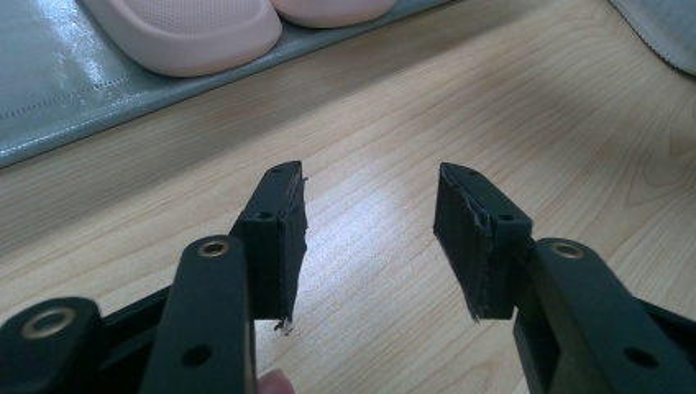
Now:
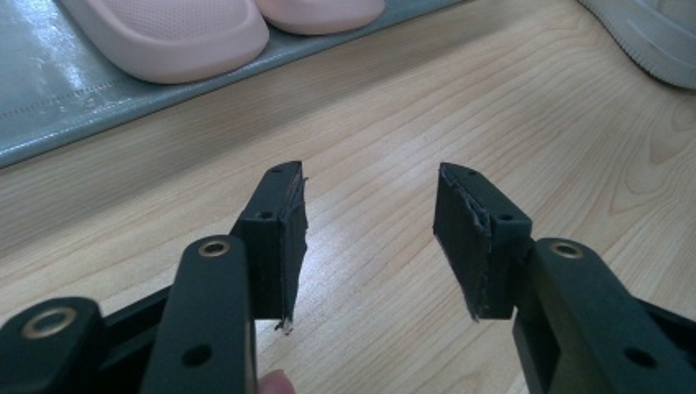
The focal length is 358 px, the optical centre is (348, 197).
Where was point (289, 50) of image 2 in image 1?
[302, 43]
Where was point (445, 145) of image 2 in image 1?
[457, 137]
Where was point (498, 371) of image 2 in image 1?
[509, 362]
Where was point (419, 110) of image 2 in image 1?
[431, 102]
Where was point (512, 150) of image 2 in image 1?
[526, 142]
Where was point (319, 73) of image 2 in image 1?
[331, 65]
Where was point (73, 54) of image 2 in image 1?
[92, 50]
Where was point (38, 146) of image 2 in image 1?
[60, 138]
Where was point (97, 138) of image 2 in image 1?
[116, 131]
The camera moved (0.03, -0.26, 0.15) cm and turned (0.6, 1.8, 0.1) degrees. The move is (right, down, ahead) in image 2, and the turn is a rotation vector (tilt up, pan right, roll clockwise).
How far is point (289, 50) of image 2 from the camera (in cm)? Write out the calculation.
Same point in image 1: (302, 43)
Lens distortion: small
Without the rotation = (302, 43) rotated by (-0.6, -1.8, -0.1) degrees = (290, 47)
Parallax in y = 47 - 50 = -3 px, too small to triangulate
Depth ≈ 22.8 cm
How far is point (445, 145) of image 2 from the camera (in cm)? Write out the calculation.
Same point in image 1: (457, 137)
Lens distortion: small
Without the rotation = (457, 137) rotated by (-0.6, -1.8, -0.1) degrees = (445, 141)
Parallax in y = 141 - 145 = -4 px, too small to triangulate
Depth ≈ 22.0 cm
